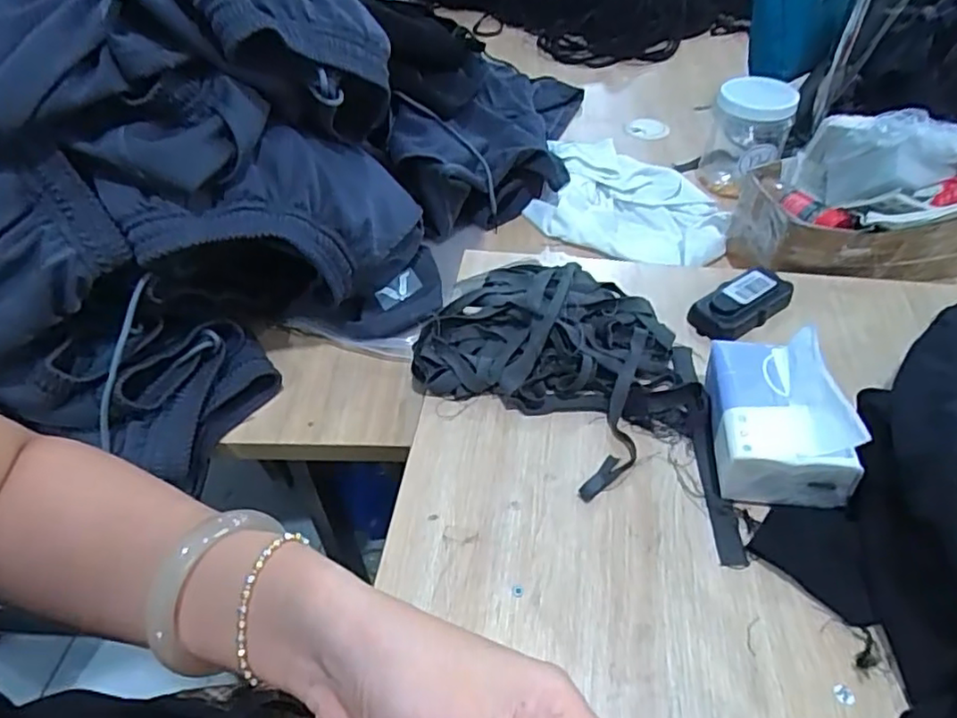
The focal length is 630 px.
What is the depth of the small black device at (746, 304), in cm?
60.2
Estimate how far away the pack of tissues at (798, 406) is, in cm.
47.8
